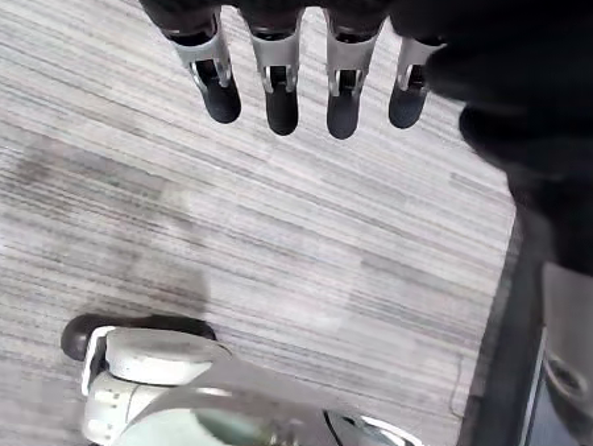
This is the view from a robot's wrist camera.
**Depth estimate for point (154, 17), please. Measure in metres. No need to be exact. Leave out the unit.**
0.10

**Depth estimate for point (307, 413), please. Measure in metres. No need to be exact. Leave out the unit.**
0.18

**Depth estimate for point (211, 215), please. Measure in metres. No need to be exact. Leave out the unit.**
0.58

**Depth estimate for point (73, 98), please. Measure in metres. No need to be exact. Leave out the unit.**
0.54

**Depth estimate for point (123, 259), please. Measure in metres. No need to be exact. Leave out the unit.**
0.55

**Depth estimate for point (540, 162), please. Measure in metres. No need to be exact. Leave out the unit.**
0.06

